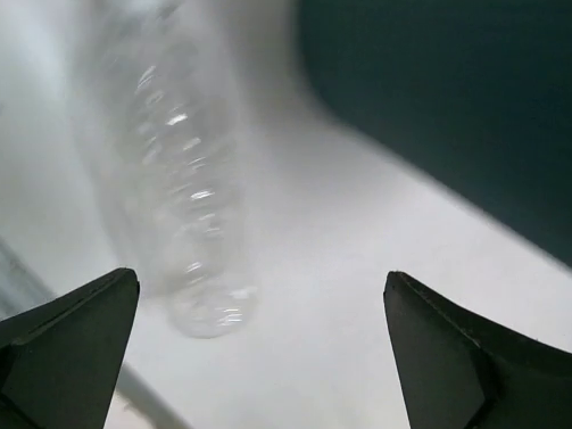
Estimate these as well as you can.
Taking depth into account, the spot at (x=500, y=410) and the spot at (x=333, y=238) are 30.3 cm apart.
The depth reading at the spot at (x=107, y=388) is 12.3 cm.
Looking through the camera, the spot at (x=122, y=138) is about 26.1 cm away.
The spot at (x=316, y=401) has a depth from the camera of 45.9 cm.
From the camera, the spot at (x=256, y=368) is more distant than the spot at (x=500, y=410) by 32.4 cm.
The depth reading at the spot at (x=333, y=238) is 37.5 cm.
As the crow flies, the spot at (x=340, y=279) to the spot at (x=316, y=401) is 15.0 cm.
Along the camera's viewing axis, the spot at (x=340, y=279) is 40.0 cm out.
